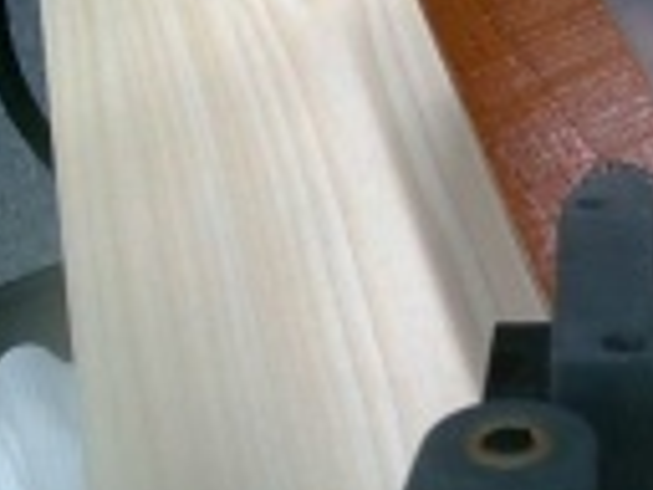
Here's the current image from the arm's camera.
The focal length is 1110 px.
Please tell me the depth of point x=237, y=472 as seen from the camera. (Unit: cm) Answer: It's roughly 22.6 cm from the lens.
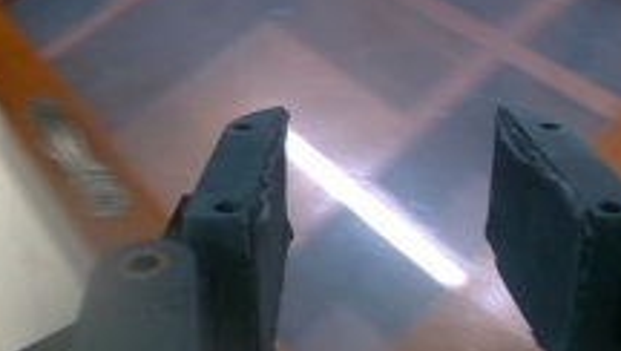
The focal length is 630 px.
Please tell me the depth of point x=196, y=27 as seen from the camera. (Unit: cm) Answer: It's roughly 24.7 cm from the lens.
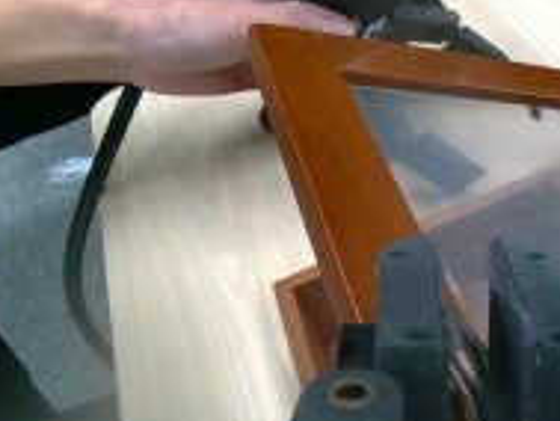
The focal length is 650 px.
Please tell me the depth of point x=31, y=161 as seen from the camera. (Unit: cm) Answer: It's roughly 179.9 cm from the lens.
